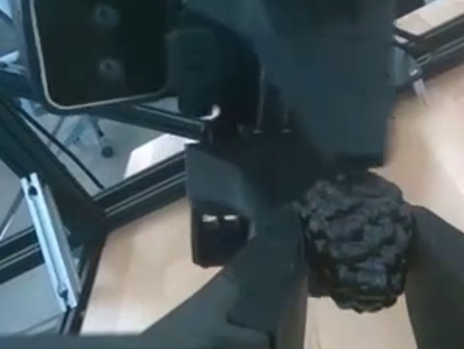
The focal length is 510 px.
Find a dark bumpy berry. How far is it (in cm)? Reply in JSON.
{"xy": [355, 240], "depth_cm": 9.2}
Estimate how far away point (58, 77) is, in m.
0.17
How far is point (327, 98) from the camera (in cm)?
10.8
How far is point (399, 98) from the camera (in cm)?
54.7
